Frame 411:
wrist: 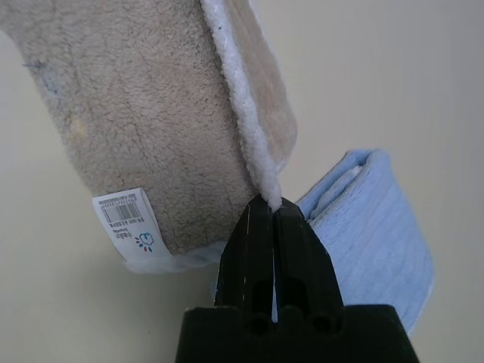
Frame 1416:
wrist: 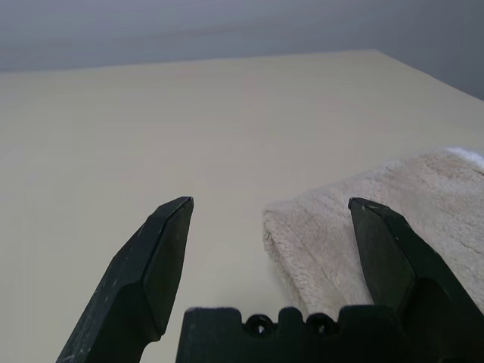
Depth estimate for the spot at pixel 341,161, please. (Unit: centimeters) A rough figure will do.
36 centimeters
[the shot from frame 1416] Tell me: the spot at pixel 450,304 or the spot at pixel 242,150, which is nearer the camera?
the spot at pixel 450,304
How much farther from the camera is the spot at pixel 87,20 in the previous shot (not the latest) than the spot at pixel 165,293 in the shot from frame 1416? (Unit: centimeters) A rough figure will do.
4 centimeters
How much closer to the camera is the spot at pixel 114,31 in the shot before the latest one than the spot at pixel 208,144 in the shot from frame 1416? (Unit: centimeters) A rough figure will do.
28 centimeters
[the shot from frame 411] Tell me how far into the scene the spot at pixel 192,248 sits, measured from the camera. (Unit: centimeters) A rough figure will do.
16 centimeters
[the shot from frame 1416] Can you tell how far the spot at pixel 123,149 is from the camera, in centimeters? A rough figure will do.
41 centimeters
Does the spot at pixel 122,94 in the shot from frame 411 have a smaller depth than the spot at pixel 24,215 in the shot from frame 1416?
yes
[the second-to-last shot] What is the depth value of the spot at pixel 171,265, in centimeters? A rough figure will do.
16 centimeters
